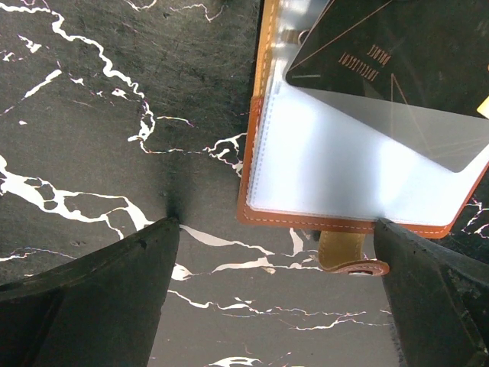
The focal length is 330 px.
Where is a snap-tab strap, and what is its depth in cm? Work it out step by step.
Pixel: (341, 245)
Opposite edges: (352, 274), (355, 233)
Size in the image = √((355 − 352)² + (274 − 233)²) = 41 px
True size ≈ 1.9 cm
Depth = focal length × true size / size in the image = 330 × 1.9 / 41 = 15.3 cm
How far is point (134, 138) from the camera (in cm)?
12.7
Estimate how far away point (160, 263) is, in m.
0.129
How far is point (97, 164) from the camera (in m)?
0.132
